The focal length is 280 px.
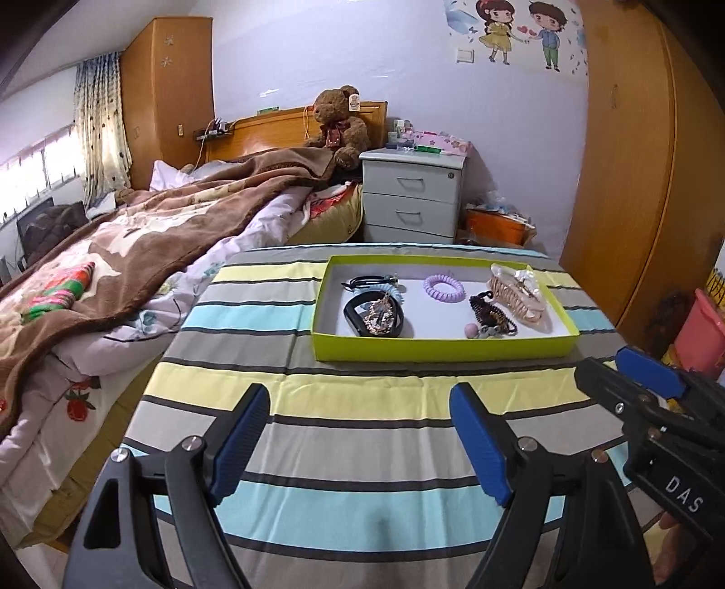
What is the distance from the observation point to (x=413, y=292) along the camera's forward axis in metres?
0.337

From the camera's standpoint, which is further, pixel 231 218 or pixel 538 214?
pixel 538 214

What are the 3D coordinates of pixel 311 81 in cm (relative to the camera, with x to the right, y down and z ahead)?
(-28.2, -140.1, 125.3)

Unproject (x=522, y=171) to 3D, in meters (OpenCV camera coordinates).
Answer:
(0.833, -0.710, 1.107)

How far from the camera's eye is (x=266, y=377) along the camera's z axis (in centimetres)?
24.0

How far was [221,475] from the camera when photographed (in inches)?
2.47

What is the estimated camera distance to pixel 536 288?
286 millimetres

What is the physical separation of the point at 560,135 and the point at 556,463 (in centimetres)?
156.4

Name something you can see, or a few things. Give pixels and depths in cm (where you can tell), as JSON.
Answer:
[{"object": "purple coil hair tie", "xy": [444, 288]}, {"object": "grey nightstand", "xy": [412, 199], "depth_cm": 100.9}, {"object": "wooden wardrobe", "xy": [635, 181]}, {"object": "brown blanket", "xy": [135, 244], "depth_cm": 60.0}, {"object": "gold ornament", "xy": [373, 312], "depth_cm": 27.6}, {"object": "pale blue coil", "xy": [392, 291]}]

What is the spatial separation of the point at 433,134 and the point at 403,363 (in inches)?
49.61

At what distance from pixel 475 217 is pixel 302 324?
1.160 m

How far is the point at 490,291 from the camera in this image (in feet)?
1.041

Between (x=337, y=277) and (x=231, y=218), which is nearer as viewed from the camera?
(x=337, y=277)

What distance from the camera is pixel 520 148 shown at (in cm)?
104.2

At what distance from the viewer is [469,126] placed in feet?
3.593

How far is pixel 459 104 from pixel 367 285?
1.340m

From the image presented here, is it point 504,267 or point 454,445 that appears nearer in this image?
point 454,445

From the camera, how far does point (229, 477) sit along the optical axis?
67 millimetres
